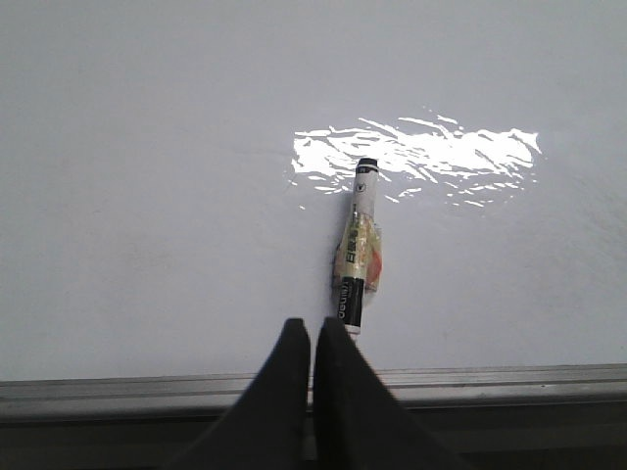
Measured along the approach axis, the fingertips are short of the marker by 0.164 metres.
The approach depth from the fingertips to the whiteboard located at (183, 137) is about 0.234 metres.
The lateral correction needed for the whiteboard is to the left.
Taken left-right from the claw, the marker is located 0.029 metres right.
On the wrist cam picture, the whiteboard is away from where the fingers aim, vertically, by 0.006 metres up.
